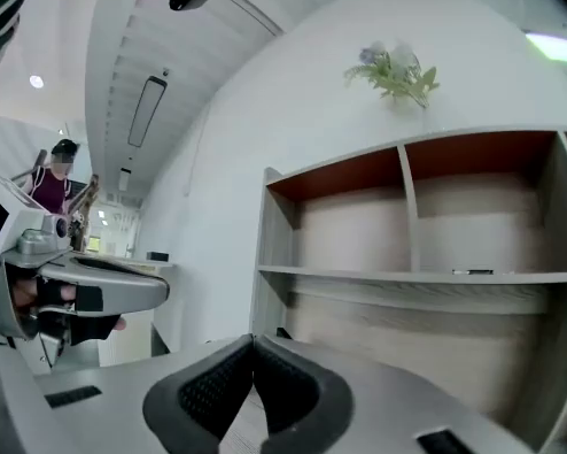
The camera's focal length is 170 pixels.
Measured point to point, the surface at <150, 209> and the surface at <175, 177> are 52 inches apart.
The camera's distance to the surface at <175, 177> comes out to 73 inches.
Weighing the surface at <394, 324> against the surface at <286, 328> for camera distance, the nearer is the surface at <394, 324>.
